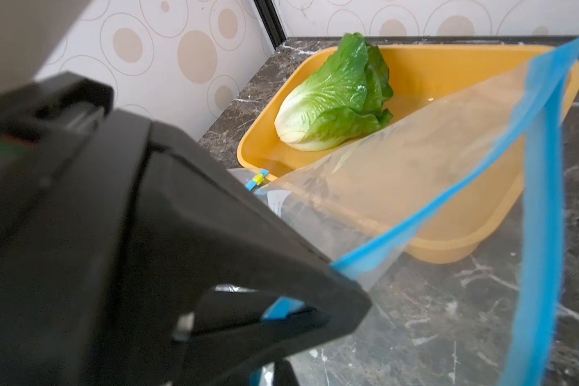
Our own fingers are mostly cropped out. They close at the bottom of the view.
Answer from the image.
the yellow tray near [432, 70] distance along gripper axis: 35.6 cm.
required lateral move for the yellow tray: Right.
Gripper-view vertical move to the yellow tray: Up.
